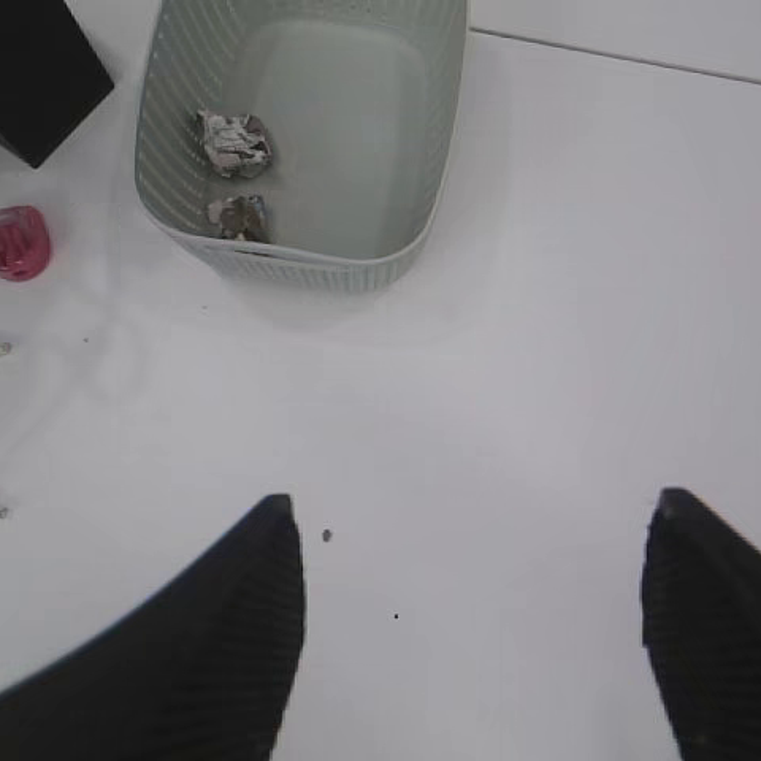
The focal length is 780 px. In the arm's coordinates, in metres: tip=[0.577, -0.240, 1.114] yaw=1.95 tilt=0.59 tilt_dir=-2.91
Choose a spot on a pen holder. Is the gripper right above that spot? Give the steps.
Pen holder: at (22, 65)
Where the gripper would land: (405, 485)
Gap right in the picture: about -0.200 m
Gap up in the picture: about 0.220 m
Picture right, in the arm's axes = (cos(yaw), sin(yaw)) = (cos(1.95), sin(1.95)) = (-0.370, 0.929)
Picture up, in the arm's axes = (-sin(yaw), cos(yaw)) = (-0.929, -0.370)
Move = gap right * picture right + gap up * picture up = -0.200 * (-0.370, 0.929) + 0.220 * (-0.929, -0.370) = (-0.130, -0.267) m
Goal = tip + move = (0.577, -0.240) + (-0.130, -0.267) = (0.447, -0.507) m
Distance to move = sqrt((-0.130)^2 + (-0.267)^2) = 0.297 m
Lined up (within 0.02 m)? 0.297 >= 0.02, so no
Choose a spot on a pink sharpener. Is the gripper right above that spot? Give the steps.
Pink sharpener: at (10, 241)
Where the gripper would land: (405, 485)
Gap right in the picture: about -0.220 m
Gap up in the picture: about 0.138 m
Picture right, in the arm's axes = (cos(yaw), sin(yaw)) = (cos(1.95), sin(1.95)) = (-0.370, 0.929)
Picture up, in the arm's axes = (-sin(yaw), cos(yaw)) = (-0.929, -0.370)
Move = gap right * picture right + gap up * picture up = -0.220 * (-0.370, 0.929) + 0.138 * (-0.929, -0.370) = (-0.047, -0.255) m
Goal = tip + move = (0.577, -0.240) + (-0.047, -0.255) = (0.530, -0.495) m
Distance to move = sqrt((-0.047)^2 + (-0.255)^2) = 0.259 m
Lined up (within 0.02 m)? 0.259 >= 0.02, so no
